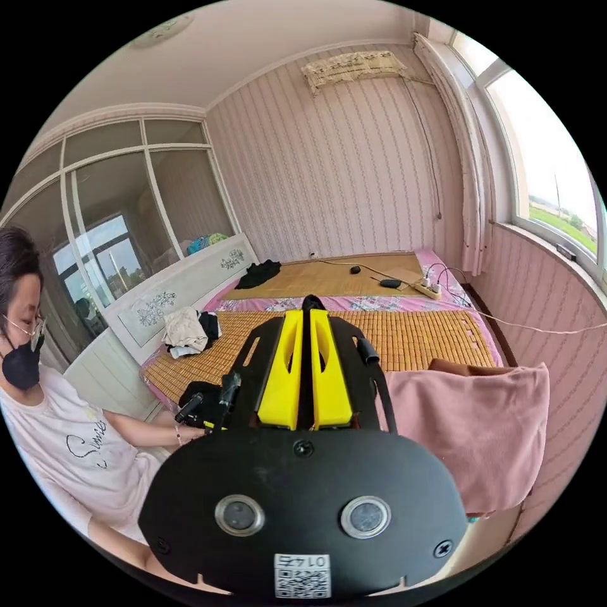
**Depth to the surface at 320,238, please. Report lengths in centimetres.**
177.0 centimetres

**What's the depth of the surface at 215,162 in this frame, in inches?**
57.3 inches

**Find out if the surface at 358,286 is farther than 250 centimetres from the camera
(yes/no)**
no

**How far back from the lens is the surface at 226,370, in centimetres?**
78.9 centimetres

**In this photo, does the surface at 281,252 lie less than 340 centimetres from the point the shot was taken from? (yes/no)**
yes

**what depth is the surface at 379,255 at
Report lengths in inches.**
62.0 inches

